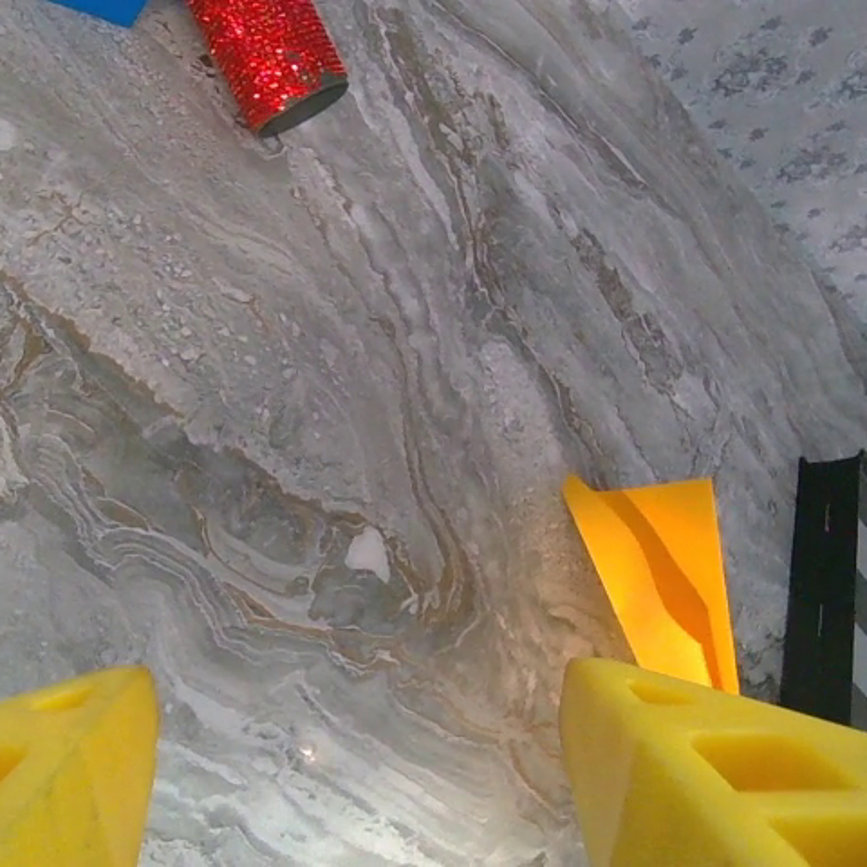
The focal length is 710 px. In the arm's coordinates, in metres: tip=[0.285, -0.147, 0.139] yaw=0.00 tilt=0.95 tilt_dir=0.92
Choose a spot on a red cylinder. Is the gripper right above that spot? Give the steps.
Red cylinder: pixel (273, 53)
Going straight down, the gripper lands at: (46, 659)
Error right in the image ≈ 0.039 m
Error up in the image ≈ 0.190 m
Image right, in the arm's axes = (cos(yaw), sin(yaw)) = (cos(0.00), sin(0.00)) = (1.000, 0.000)
Image up, in the arm's axes = (-sin(yaw), cos(yaw)) = (0.000, 1.000)
Move = error right × image right + error up × image up = 0.039 × (1.000, 0.000) + 0.190 × (0.000, 1.000) = (0.039, 0.190) m
Target = tip + move = (0.285, -0.147) + (0.039, 0.190) = (0.324, 0.043) m
Distance to move = √(0.039² + 0.190²) = 0.194 m
Lined up (within 0.02 m)? 0.194 ≥ 0.02, so no
